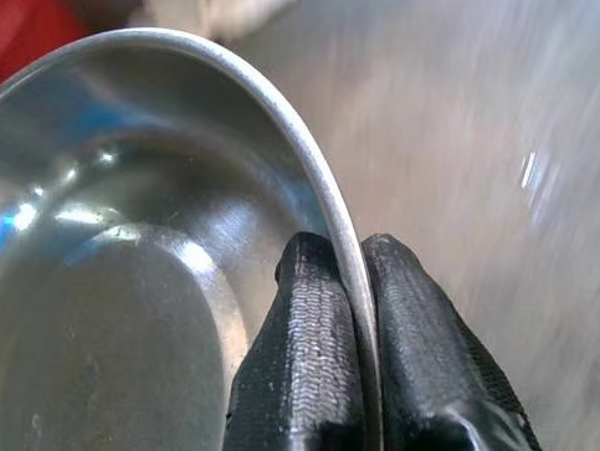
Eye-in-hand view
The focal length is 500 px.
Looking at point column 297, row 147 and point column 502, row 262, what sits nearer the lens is point column 297, row 147.
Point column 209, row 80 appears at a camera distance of 0.119 meters.
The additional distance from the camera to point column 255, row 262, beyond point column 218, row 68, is 0.025 meters.
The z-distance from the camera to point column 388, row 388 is 0.065 meters.
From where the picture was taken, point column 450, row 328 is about 0.067 meters away.
